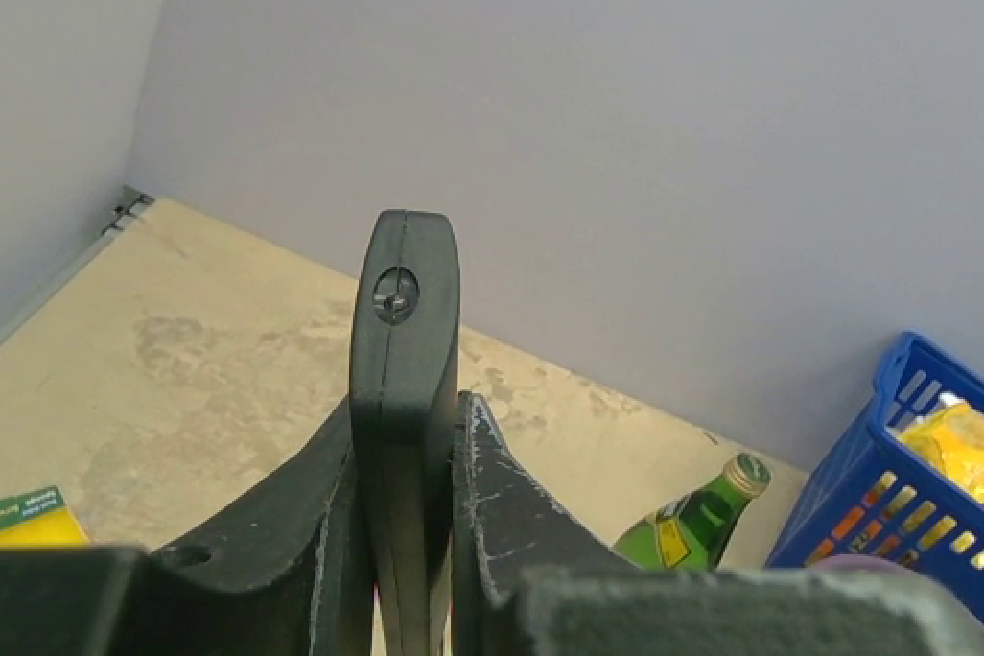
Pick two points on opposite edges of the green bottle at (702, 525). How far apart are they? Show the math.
Physical size ≈ 4.4 cm
Edges: (684, 498), (721, 553)
Size in pixels = sqrt((721 - 684)^2 + (553 - 498)^2) = 66 px
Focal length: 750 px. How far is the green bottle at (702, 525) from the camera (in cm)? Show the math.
Depth = focal length * physical size / size in pixels = 750 * 4.4 / 66 = 50.0 cm
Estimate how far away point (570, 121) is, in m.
0.701
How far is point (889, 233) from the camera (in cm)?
72.6
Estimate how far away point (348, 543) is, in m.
0.089
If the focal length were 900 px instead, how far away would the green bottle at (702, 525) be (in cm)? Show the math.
Depth = focal length * physical size / size in pixels = 900 * 4.4 / 66 = 60.0 cm
